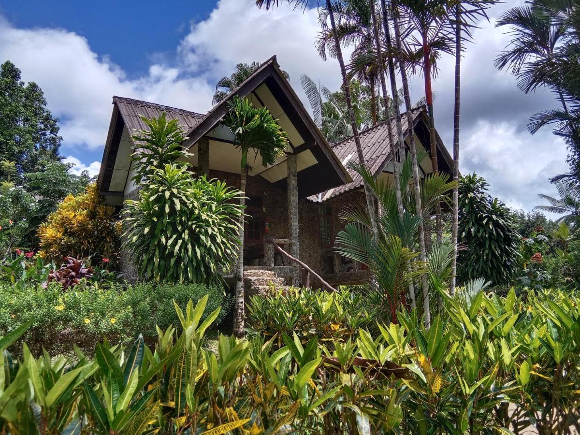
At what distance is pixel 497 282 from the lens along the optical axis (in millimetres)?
11273

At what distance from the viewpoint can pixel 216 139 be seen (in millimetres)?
8977

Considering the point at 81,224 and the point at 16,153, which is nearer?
the point at 81,224

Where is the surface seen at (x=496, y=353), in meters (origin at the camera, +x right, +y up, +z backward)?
(0.89, -0.59, -1.67)

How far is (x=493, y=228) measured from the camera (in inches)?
443

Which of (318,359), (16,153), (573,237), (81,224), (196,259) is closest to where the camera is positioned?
(318,359)

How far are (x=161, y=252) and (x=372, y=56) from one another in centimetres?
437

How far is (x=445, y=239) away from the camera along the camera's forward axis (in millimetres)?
4797

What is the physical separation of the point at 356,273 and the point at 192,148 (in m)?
5.56

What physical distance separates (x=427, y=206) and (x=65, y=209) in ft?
31.8

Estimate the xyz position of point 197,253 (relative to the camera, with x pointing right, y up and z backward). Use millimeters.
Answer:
(-1462, -569, -6109)

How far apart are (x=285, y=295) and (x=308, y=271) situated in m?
2.08

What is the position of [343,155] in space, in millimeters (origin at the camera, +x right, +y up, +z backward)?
(1689, 1949, -12227)

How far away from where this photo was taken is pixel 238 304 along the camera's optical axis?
23.0ft

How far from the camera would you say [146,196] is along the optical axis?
6.30 m

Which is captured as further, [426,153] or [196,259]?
[196,259]

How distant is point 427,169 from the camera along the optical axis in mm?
12719

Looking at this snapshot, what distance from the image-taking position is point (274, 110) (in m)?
9.45

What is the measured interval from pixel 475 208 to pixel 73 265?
1066 cm

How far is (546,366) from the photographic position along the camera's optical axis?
185cm

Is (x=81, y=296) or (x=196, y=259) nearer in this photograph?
(x=81, y=296)

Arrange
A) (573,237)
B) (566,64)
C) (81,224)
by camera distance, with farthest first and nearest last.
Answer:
(573,237)
(566,64)
(81,224)

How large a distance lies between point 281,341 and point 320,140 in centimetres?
613
